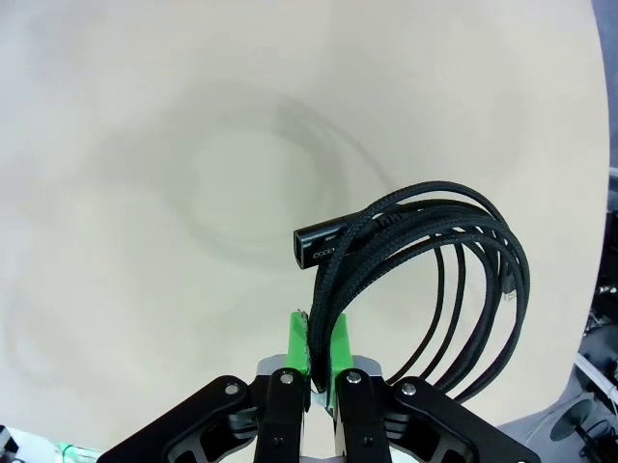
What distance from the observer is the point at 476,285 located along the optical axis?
30.2 centimetres

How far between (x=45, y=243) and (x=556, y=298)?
54.4cm

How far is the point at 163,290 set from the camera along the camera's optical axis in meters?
0.296

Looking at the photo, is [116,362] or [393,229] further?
[116,362]

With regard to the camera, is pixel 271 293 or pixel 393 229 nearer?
pixel 393 229

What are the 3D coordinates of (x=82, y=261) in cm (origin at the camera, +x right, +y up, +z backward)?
(-22.3, -2.5, -28.6)

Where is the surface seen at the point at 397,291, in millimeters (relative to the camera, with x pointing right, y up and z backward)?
(76, -50, -302)

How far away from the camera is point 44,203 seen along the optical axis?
10.49 inches

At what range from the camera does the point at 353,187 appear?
0.272 m

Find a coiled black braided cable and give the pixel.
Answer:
(483, 323)

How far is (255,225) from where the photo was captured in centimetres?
28.0

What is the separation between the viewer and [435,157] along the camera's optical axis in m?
0.266

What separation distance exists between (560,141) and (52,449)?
102.4cm

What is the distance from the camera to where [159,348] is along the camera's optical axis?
0.316 metres

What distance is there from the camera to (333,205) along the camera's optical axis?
0.907 ft

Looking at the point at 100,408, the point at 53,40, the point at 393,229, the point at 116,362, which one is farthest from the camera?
the point at 100,408

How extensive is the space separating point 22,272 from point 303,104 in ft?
1.136

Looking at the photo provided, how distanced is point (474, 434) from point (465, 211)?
0.091 meters
